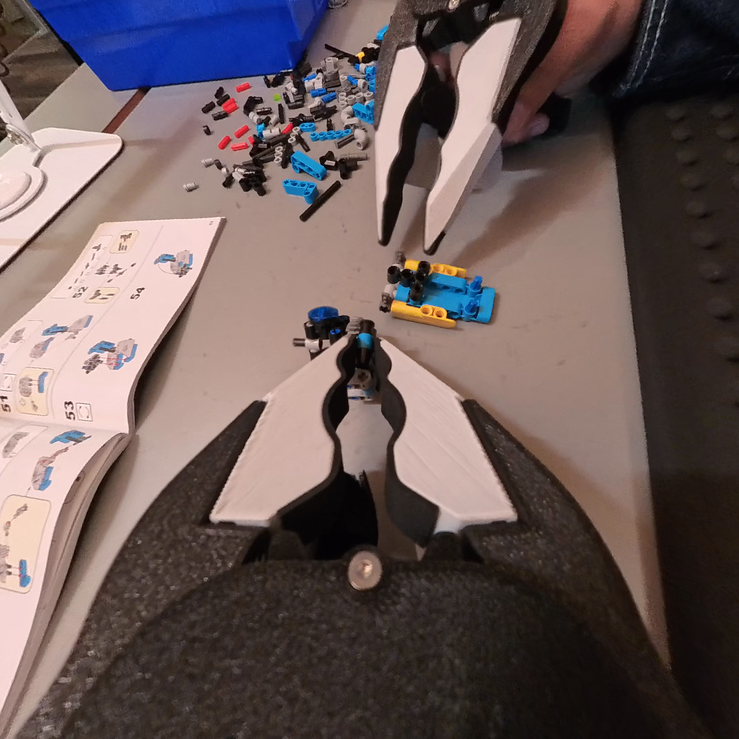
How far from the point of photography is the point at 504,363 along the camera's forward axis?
6.76 inches

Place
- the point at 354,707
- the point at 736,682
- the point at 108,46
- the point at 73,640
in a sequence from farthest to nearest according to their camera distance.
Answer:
the point at 108,46 > the point at 73,640 > the point at 736,682 > the point at 354,707

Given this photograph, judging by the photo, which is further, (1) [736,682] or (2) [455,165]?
(2) [455,165]

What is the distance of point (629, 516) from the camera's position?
5.30 inches

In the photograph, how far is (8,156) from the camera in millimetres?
360

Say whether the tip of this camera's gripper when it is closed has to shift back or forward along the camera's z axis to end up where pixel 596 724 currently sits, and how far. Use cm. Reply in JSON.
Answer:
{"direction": "back", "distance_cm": 11.5}

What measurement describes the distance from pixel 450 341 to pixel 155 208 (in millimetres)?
295

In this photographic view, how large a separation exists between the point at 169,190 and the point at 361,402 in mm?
286

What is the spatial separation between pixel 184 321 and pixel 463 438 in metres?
0.217

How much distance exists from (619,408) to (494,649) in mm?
154

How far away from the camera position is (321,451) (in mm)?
78

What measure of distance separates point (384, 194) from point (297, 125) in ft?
0.612

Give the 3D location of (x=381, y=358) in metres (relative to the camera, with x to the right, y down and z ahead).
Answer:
(0.005, -0.004, 0.126)

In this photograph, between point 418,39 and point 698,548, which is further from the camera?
point 418,39

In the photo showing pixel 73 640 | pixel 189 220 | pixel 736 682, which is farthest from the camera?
pixel 189 220

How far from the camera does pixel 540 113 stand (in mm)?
214

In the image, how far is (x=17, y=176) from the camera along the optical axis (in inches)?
12.74

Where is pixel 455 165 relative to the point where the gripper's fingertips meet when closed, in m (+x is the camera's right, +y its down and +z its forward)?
(0.044, -0.090, 0.007)

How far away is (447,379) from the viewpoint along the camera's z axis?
0.173 metres

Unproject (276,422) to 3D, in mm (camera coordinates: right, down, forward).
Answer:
(-26, 15, 86)

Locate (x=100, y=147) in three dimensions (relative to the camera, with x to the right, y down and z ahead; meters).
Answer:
(-0.294, -0.243, 0.339)

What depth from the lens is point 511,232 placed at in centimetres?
20.8

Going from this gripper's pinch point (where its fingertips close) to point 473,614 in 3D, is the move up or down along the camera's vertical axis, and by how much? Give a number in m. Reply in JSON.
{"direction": "down", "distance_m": 0.051}

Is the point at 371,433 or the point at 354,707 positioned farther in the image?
the point at 371,433

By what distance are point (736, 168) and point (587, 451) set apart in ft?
0.615

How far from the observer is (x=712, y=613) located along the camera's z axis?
0.108 metres

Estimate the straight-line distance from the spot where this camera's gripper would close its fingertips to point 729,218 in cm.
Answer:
20.1
